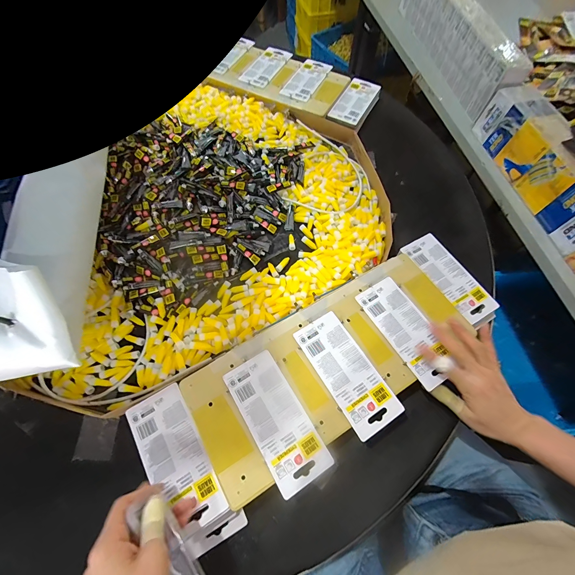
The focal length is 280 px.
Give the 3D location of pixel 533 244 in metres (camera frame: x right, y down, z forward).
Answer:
(0.449, -0.078, 0.513)

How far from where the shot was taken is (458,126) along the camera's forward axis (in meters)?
0.632

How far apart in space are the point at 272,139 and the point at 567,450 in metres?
0.672

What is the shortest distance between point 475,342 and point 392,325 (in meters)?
0.102

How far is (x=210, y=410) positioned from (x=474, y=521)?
0.335m

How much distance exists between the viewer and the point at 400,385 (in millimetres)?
370

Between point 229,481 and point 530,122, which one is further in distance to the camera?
point 530,122

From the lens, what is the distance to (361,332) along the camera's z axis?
1.311 ft

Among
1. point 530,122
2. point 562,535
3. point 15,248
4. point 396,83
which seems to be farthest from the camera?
point 396,83

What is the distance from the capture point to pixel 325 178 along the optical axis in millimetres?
551

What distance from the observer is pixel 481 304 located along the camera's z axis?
0.436m

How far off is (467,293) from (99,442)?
564mm

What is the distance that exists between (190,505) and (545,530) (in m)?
0.356

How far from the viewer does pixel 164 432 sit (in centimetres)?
34.4

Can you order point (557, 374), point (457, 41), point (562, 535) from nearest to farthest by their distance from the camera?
point (562, 535), point (457, 41), point (557, 374)

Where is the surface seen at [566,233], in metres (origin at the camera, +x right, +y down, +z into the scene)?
(0.475, -0.092, 0.480)

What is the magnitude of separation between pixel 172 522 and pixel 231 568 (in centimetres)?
9.8

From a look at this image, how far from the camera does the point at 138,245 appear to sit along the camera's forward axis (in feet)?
1.497

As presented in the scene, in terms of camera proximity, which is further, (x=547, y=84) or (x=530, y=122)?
(x=547, y=84)

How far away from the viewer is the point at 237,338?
16.13 inches

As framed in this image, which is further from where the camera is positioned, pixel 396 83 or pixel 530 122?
pixel 396 83

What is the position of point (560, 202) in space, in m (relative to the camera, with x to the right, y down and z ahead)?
(0.466, -0.146, 0.480)

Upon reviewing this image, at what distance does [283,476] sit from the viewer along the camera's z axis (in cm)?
32.2
